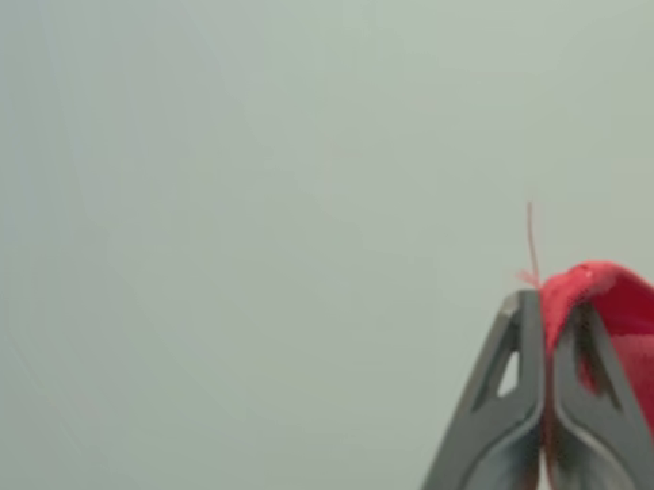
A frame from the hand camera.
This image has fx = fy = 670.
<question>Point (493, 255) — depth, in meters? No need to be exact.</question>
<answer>0.62</answer>
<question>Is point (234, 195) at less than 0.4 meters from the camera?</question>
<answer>no</answer>
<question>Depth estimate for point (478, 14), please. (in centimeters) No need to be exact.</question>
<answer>60</answer>
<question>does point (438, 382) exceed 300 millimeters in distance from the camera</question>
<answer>yes</answer>
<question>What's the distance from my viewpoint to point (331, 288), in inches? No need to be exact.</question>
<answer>26</answer>
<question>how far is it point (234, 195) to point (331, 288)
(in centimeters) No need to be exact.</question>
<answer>12</answer>
